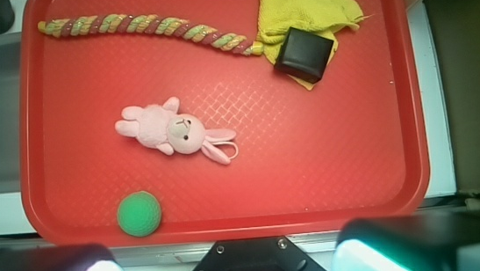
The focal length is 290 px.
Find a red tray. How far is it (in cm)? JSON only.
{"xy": [352, 183], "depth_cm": 29.3}
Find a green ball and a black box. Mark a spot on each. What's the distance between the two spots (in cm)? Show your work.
Green ball: pixel (139, 213), depth ≈ 26.3 cm
Black box: pixel (304, 54), depth ≈ 27.5 cm
Difference in the image plane ≈ 21.5 cm
Depth difference = 27.5 - 26.3 = 1.2 cm
Total distance = √(difference in the image plane² + depth difference²) = √(21.5² + 1.2²) = 21.5 cm
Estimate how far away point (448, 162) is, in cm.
30.5
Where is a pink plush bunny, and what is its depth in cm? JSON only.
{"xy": [172, 129], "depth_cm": 26.5}
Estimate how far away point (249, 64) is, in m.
0.299
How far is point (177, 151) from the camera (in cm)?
29.1
